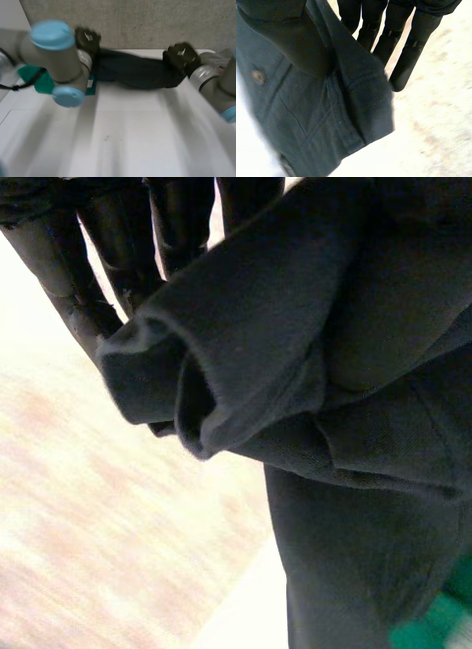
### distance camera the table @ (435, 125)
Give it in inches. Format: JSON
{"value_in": 20.4}

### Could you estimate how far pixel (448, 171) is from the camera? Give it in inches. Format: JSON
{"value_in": 19.4}

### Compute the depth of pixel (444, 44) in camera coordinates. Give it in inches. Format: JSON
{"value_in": 20.4}

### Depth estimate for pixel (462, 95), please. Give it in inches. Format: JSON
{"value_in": 19.2}

